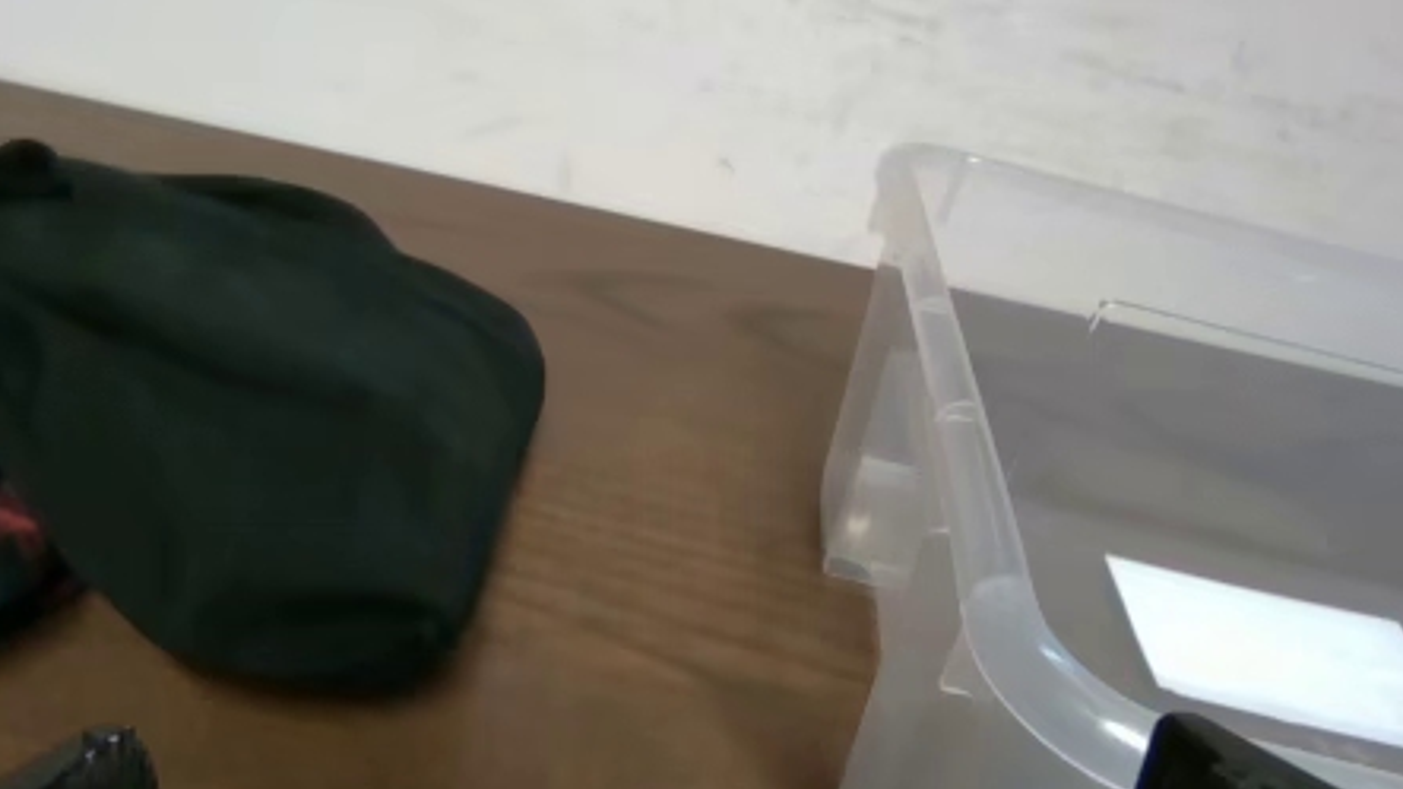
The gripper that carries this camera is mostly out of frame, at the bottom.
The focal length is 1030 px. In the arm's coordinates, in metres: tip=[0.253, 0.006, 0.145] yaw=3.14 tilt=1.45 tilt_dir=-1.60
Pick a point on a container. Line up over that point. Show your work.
Container: at (1227, 483)
Going straight down, the gripper lands: below the image
Gap right in the image: about 0.274 m
Gap up in the image: about 0.267 m
Image right, in the arm's axes = (cos(yaw), sin(yaw)) = (cos(3.14), sin(3.14)) = (-1.000, 0.002)
Image up, in the arm's axes = (-sin(yaw), cos(yaw)) = (-0.002, -1.000)
Move = gap right * image right + gap up * image up = 0.274 * (-1.000, 0.002) + 0.267 * (-0.002, -1.000) = (-0.275, -0.266) m
Goal = tip + move = (0.253, 0.006) + (-0.275, -0.266) = (-0.022, -0.260) m
Distance to move = sqrt((-0.275)^2 + (-0.266)^2) = 0.383 m
Already lined up (within 0.02 m)? 0.383 >= 0.02, so no
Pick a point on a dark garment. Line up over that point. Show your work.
Dark garment: at (242, 394)
Going straight down, the gripper lands: below the image
Gap right in the image: about -0.083 m
Gap up in the image: about 0.164 m
Image right, in the arm's axes = (cos(yaw), sin(yaw)) = (cos(3.14), sin(3.14)) = (-1.000, 0.002)
Image up, in the arm's axes = (-sin(yaw), cos(yaw)) = (-0.002, -1.000)
Move = gap right * image right + gap up * image up = -0.083 * (-1.000, 0.002) + 0.164 * (-0.002, -1.000) = (0.083, -0.164) m
Goal = tip + move = (0.253, 0.006) + (0.083, -0.164) = (0.336, -0.158) m
Distance to move = sqrt(0.083^2 + (-0.164)^2) = 0.184 m
Already lined up (within 0.02 m)? 0.184 >= 0.02, so no
